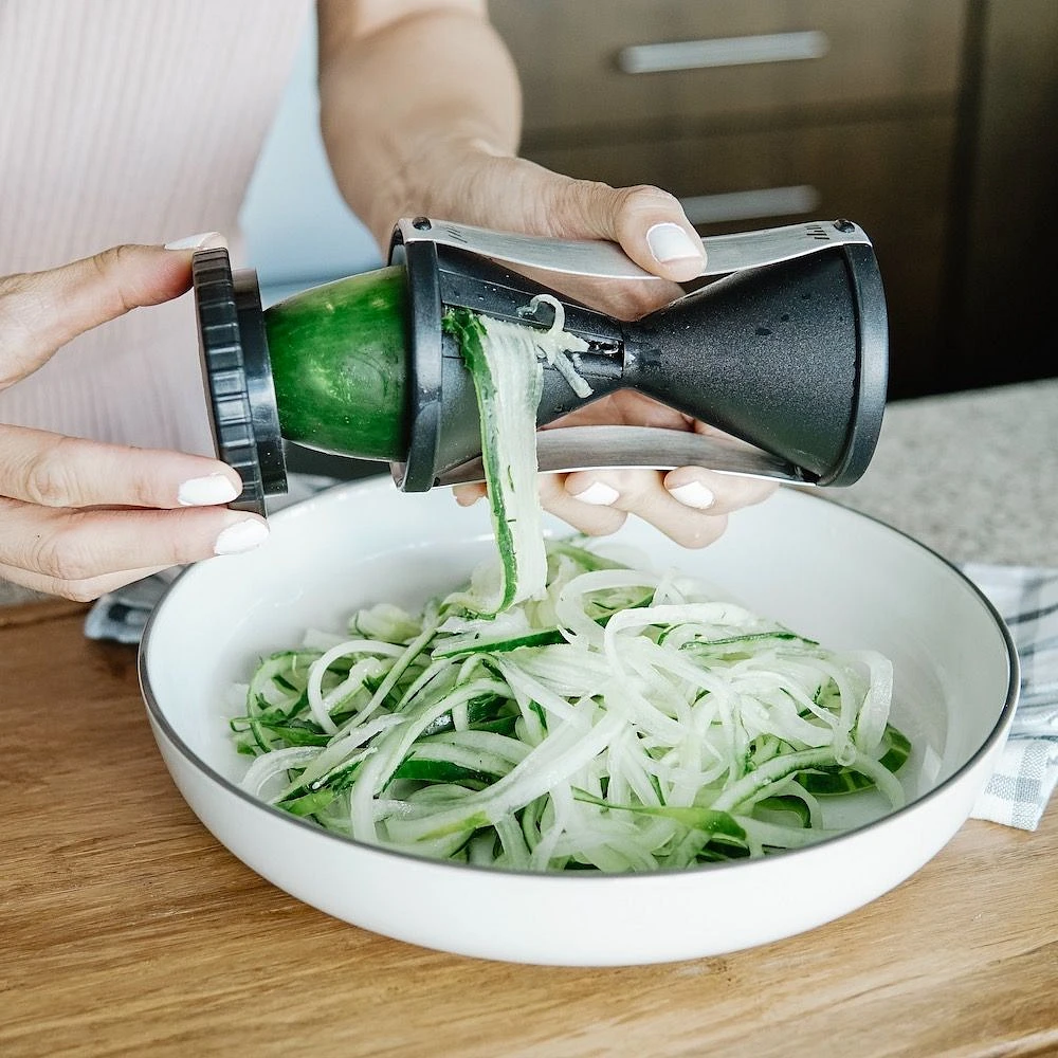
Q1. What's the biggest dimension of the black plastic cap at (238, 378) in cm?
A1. about 6.5 centimetres

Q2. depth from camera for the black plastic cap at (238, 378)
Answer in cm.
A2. about 46.1 centimetres

